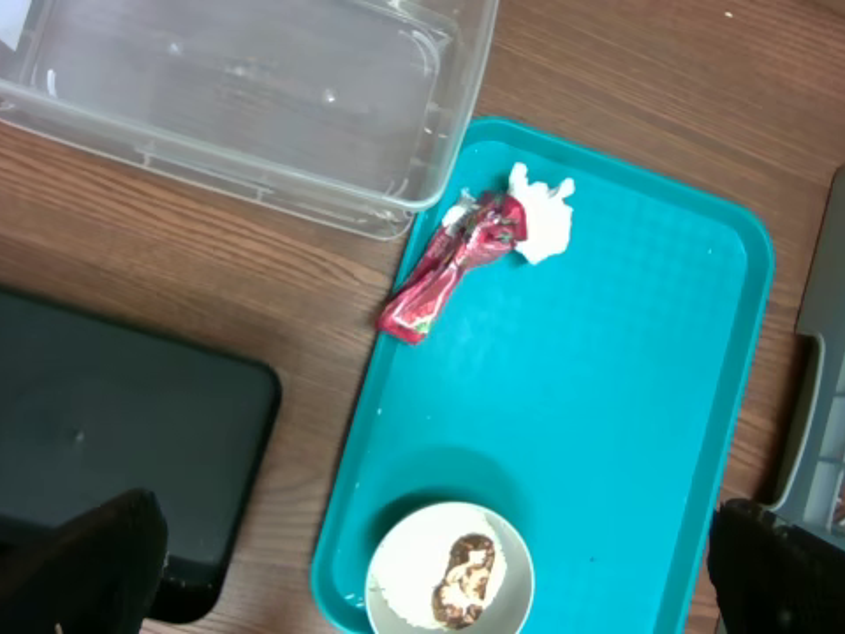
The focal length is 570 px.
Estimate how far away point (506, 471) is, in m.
0.458
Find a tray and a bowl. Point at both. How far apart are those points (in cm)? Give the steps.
Tray: pixel (553, 412), depth ≈ 46.6 cm
Bowl: pixel (409, 564), depth ≈ 42.7 cm
Offset in the image plane ≈ 15.8 cm
Depth offset = 46.6 − 42.7 = 3.9 cm
Straight-line distance = √(offset in the image plane² + depth offset²) = √(15.8² + 3.9²) = 16.3 cm
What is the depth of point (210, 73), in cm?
43.5
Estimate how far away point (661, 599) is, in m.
0.474
